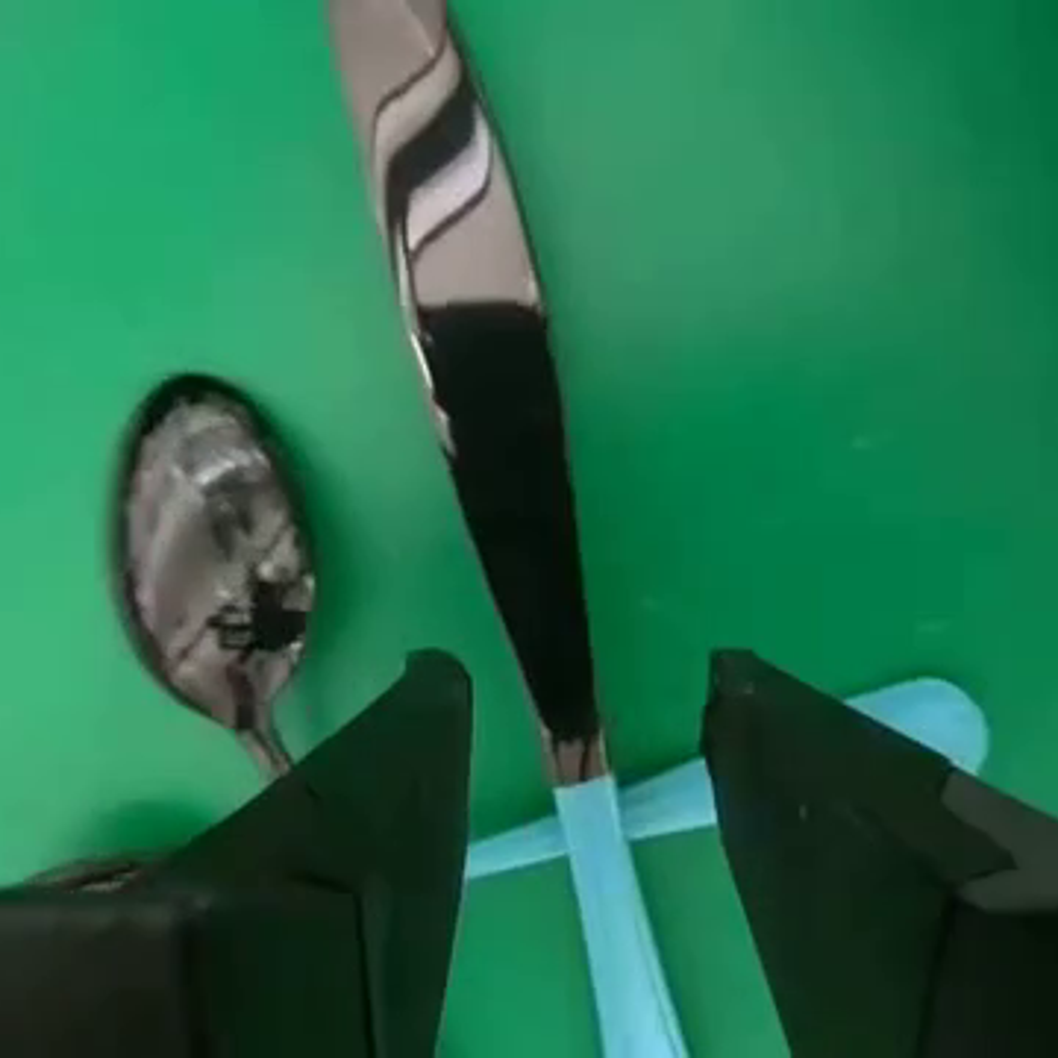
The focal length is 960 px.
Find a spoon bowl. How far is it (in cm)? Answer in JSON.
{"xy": [213, 559], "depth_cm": 14.2}
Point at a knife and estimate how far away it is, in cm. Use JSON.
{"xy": [492, 383], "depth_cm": 13.7}
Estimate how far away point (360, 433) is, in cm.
14.6
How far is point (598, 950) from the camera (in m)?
0.147
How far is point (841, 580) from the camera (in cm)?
14.1
